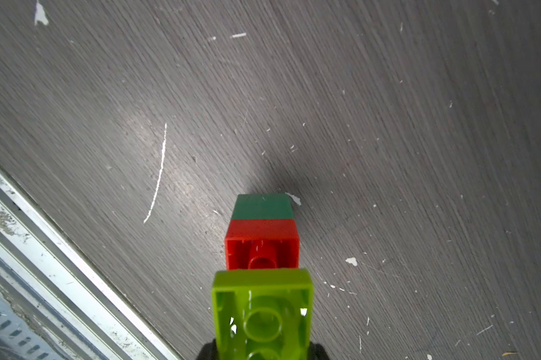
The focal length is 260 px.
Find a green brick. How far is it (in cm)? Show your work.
Location: (259, 298)
Opposite edges: (219, 353), (307, 351)
Span in the image = √((307 - 219)² + (353 - 351)²) = 88 px
Actual span ≈ 2.8 cm
Depth = focal length × actual span / span in the image = 260 × 2.8 / 88 = 8.3 cm
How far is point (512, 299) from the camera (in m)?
0.238
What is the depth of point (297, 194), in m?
0.207
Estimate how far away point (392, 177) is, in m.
0.202
